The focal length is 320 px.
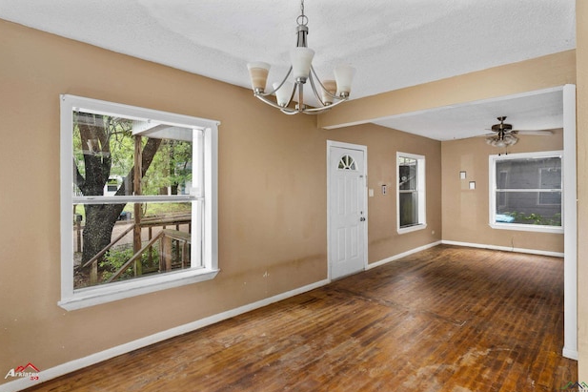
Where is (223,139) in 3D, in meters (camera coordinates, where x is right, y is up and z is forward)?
(-0.76, 0.60, 3.38)

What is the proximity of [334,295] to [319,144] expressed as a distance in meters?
2.09

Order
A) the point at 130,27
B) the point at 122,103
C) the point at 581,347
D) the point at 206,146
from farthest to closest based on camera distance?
the point at 206,146, the point at 122,103, the point at 130,27, the point at 581,347

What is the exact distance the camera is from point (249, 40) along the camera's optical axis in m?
2.45

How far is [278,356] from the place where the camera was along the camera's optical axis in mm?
2641

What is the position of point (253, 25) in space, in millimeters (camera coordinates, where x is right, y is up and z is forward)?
(-289, 1202, 2226)

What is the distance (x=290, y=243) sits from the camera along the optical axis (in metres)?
4.11

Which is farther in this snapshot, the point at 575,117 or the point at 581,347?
the point at 575,117

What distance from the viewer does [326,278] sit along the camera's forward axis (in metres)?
4.67

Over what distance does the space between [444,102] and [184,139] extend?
274 cm

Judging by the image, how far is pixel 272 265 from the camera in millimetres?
3886

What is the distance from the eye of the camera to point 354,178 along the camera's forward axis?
520 cm

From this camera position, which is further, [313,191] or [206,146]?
[313,191]

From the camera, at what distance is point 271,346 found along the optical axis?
2.80 m

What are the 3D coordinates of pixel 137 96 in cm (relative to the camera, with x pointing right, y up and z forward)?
(-138, 88, 279)

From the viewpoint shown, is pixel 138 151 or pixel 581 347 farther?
pixel 138 151

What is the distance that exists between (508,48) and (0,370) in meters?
4.53

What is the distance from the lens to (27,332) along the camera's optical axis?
2268 millimetres

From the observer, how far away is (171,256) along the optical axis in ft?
10.5

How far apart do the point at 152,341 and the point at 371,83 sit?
11.1 feet

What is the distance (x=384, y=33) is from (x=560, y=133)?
18.7 ft

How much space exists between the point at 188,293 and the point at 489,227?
657 cm

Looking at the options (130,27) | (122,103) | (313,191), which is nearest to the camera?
(130,27)
